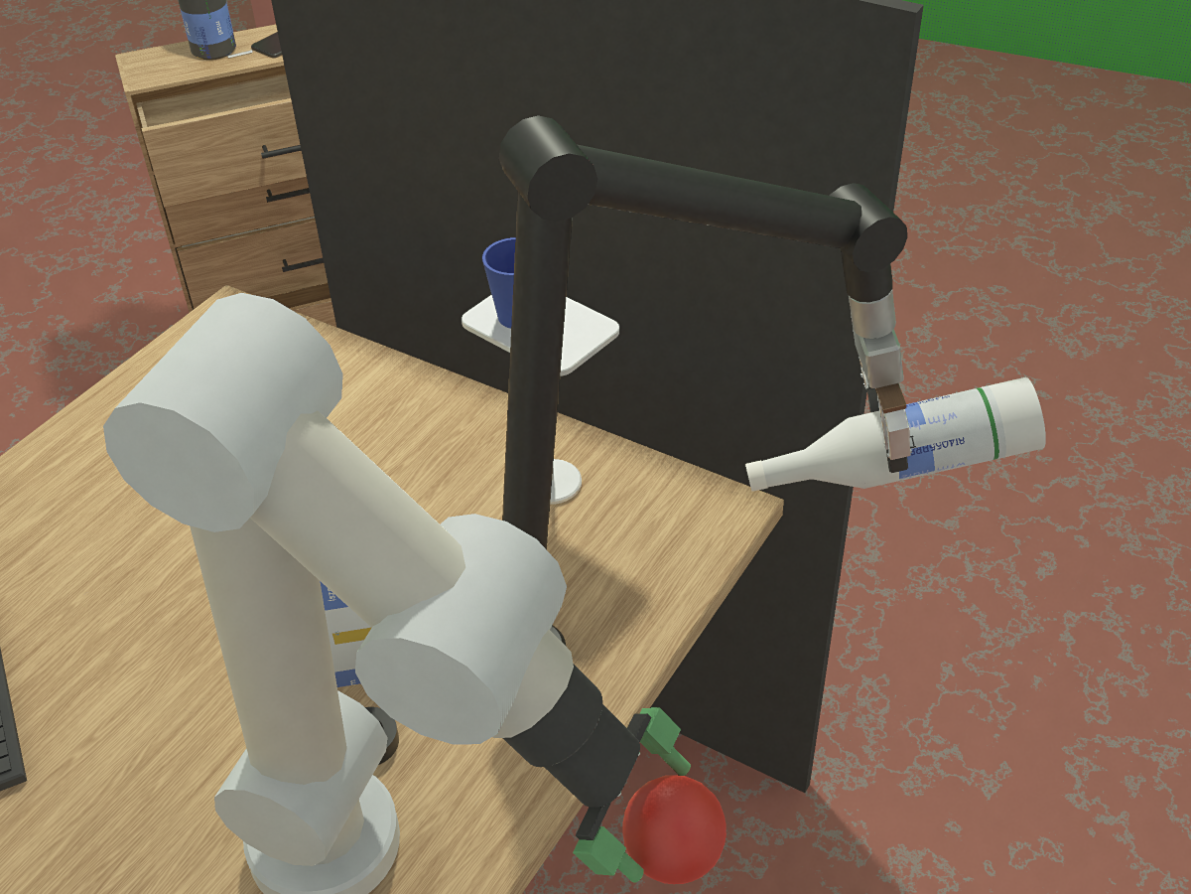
range point (3, 771) to the bottle at (932, 439) - 1.0 m.
lens-to-bottle at (932, 439) distance - 1.4 m.
further back: point (551, 152) or point (917, 474) - Point (917, 474).
dist point (917, 474) to point (551, 152) - 0.6 m.
viewer distance to point (214, 781) - 1.3 m.
depth reading for point (3, 771) - 1.3 m.
